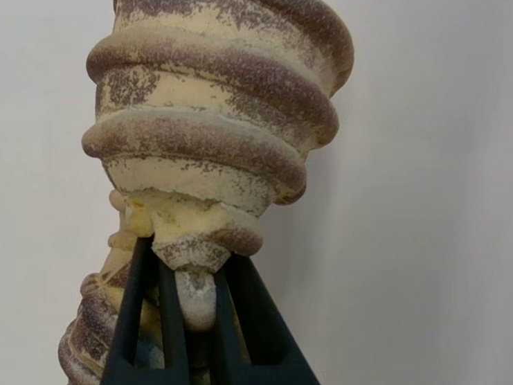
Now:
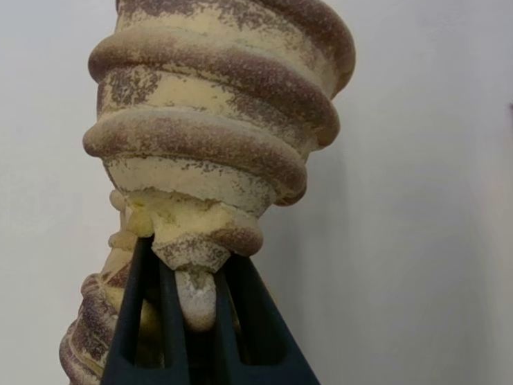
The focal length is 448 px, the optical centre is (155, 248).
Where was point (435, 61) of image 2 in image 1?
out of view
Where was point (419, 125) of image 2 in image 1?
out of view
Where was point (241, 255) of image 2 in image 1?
on the gripper
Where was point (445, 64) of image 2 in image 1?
out of view
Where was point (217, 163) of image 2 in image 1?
moved
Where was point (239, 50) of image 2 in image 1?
moved
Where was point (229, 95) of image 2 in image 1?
moved
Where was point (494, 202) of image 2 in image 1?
out of view
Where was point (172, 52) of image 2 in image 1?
moved
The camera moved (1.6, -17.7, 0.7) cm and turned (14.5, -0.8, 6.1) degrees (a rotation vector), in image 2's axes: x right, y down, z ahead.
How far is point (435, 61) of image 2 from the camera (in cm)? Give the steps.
In image 1: out of view, so can't triangulate
Depth by eye ≈ 16.2 cm
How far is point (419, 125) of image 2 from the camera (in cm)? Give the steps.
In image 1: out of view, so can't triangulate
Depth by eye ≈ 16.2 cm
